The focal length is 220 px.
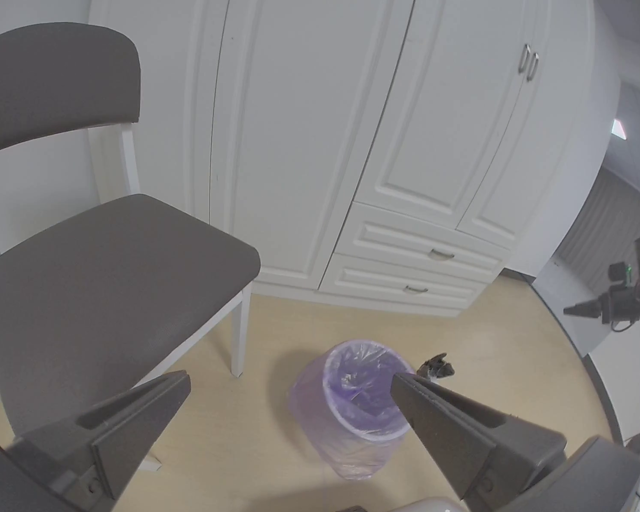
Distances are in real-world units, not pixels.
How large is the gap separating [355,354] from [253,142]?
57.1 centimetres

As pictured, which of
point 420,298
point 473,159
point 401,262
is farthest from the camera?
point 420,298

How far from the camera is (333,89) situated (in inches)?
17.74

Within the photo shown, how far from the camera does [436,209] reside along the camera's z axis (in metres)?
0.672

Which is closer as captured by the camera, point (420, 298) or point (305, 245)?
point (305, 245)

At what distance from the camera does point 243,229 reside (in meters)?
0.650

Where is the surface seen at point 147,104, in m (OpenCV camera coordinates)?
(-0.413, -0.391, 0.389)

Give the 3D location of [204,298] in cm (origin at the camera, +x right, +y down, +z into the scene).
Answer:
(-13.7, 5.1, 24.0)

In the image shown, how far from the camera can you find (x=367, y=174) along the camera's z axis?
588 millimetres

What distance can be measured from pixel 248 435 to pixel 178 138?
2.579 feet

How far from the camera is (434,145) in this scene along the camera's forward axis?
0.553m

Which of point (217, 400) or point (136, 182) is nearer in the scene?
point (136, 182)

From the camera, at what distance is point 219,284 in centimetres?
26.4

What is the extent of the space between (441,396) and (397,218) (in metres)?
0.661

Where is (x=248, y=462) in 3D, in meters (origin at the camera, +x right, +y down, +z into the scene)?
(-0.154, 0.498, 0.388)

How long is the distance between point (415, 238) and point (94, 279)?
80.9cm

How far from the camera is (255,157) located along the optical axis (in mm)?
527

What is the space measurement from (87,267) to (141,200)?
22.0cm

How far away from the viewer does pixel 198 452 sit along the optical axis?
0.364m

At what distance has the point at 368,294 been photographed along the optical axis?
0.877 metres

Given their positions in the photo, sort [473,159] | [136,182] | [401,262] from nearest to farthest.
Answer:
[136,182], [473,159], [401,262]

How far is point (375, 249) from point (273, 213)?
351 mm

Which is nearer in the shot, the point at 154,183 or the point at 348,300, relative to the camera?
the point at 154,183
